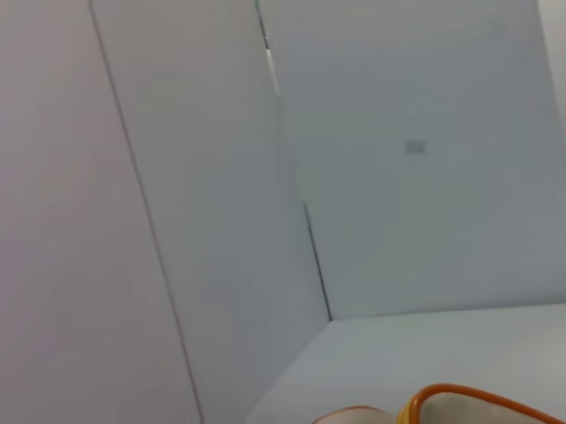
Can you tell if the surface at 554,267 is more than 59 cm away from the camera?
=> Yes.
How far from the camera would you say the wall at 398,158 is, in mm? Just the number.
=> 866
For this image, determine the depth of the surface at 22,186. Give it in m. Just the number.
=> 0.429
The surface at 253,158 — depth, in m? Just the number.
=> 0.804
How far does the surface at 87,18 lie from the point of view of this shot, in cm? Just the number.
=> 53.5
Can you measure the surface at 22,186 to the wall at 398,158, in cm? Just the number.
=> 59.4
